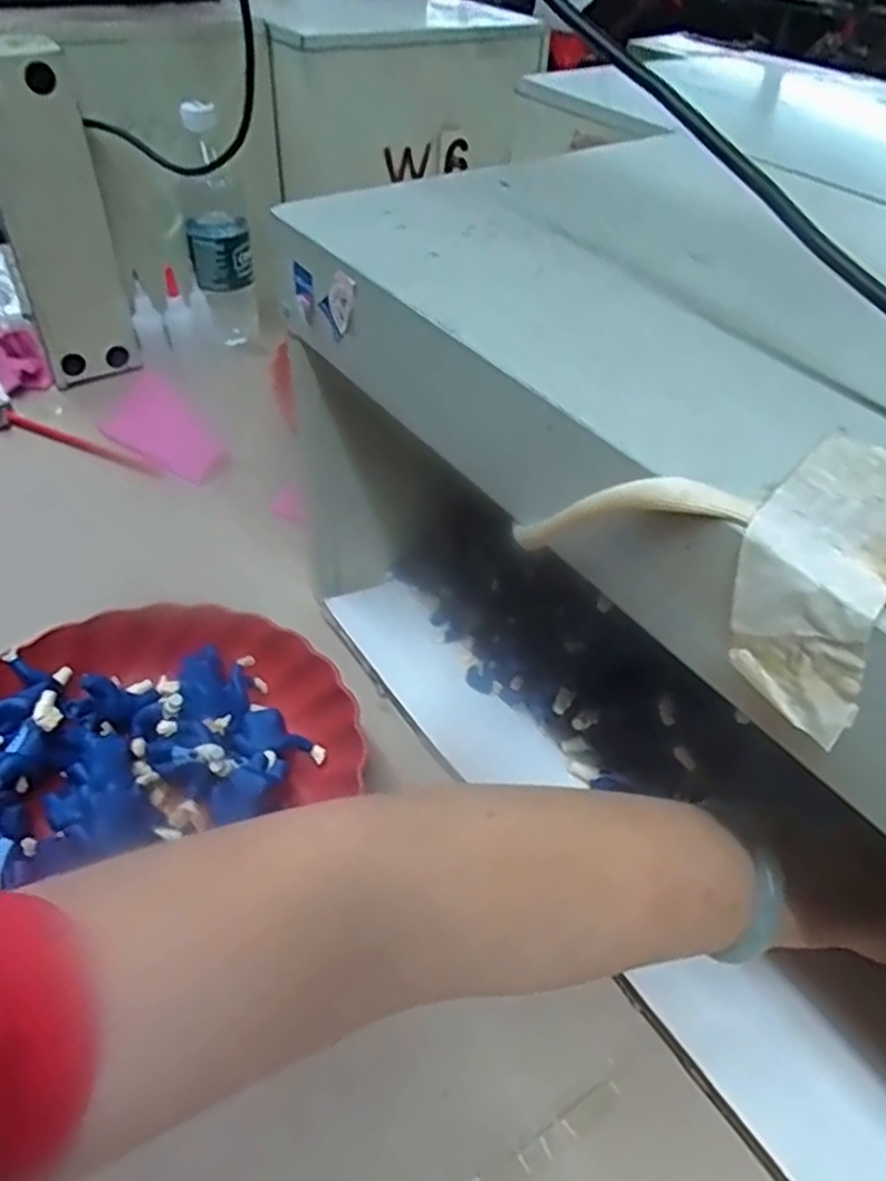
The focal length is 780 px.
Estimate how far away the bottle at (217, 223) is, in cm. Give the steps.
Edges: (196, 100), (236, 347)
Physical span ≈ 26.5 cm
Span in pixels = √((236 - 196)² + (347 - 100)²) = 250 px
Depth = focal length · physical span / span in pixels = 780 · 26.5 / 250 = 82.7 cm
